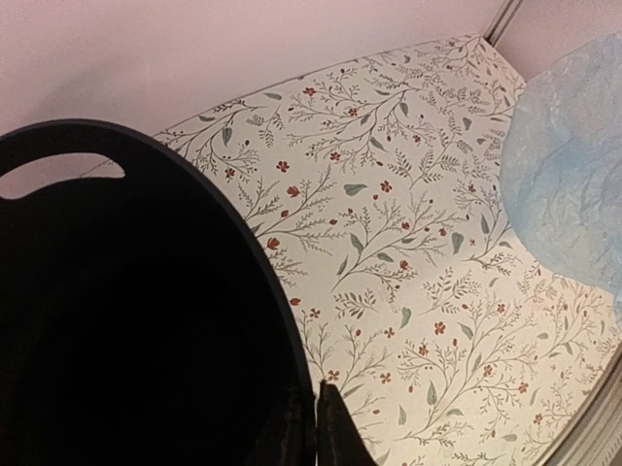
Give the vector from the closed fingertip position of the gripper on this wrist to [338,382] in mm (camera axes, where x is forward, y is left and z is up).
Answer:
(254, -34, -122)

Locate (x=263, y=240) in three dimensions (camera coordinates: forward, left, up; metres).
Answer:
(0.396, 0.053, -0.014)

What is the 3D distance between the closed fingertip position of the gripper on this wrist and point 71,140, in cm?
13.4

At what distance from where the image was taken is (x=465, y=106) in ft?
1.706

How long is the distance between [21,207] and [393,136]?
0.460m

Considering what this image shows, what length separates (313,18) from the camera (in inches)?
15.74

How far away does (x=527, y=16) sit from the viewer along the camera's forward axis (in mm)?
533

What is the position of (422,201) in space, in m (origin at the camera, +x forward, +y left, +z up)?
(0.439, -0.158, 0.038)

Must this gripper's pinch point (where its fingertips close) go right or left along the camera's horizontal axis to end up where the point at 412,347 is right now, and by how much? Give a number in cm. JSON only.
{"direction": "right", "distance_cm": 12.6}

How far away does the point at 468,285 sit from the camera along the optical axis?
40.4 cm

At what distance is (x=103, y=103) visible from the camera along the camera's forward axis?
1.088 ft

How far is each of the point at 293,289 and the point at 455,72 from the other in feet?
1.677

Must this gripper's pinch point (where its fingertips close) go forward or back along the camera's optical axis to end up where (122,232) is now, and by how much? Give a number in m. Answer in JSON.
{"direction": "forward", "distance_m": 0.080}

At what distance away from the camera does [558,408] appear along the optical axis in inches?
13.75

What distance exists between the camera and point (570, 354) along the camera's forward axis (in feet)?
1.247

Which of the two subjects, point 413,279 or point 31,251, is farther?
point 413,279

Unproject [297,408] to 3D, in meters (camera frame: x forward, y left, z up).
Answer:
(0.078, 0.003, -0.047)

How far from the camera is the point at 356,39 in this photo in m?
0.481

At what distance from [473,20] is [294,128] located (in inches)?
20.19

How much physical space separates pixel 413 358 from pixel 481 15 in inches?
27.99

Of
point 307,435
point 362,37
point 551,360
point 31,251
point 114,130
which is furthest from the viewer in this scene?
point 362,37

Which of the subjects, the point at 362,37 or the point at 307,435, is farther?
the point at 362,37

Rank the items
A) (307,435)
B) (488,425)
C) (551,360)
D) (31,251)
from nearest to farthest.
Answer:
(307,435), (31,251), (488,425), (551,360)

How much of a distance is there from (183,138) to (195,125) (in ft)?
0.088

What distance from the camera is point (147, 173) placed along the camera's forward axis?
0.127m

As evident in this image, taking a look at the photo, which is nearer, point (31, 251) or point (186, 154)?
point (31, 251)

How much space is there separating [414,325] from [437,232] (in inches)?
5.15
